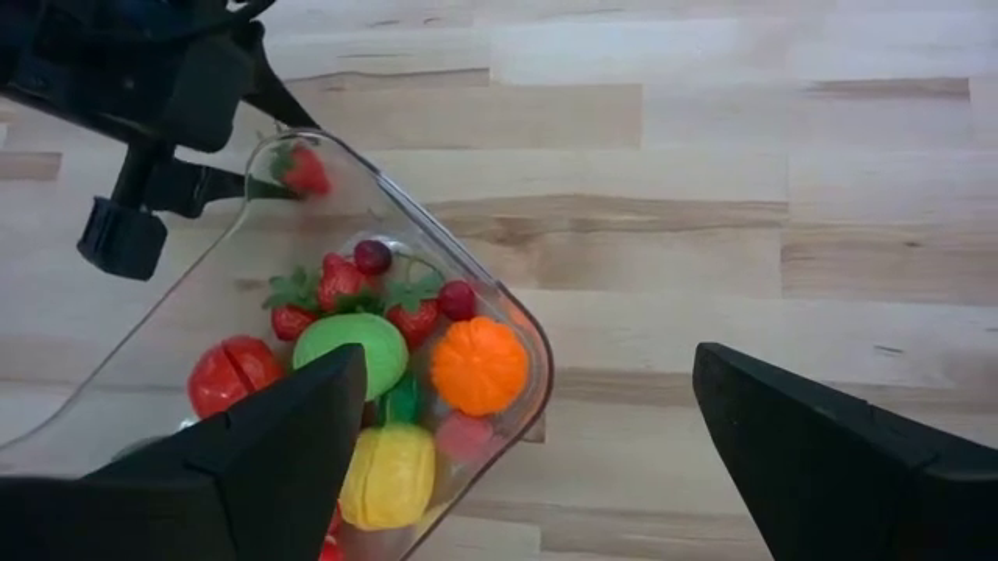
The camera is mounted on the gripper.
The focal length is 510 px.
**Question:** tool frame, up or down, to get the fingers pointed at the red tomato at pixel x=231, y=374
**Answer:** down

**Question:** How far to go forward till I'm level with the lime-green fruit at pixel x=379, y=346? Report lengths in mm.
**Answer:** about 140mm

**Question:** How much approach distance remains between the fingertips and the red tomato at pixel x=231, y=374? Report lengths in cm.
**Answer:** about 14.7cm

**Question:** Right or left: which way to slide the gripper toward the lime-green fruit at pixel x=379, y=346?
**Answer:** left

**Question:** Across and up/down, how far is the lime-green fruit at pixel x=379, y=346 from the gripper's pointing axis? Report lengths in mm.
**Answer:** 72mm to the left / 71mm down

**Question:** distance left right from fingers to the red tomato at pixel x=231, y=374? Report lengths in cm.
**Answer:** 15.8cm to the left

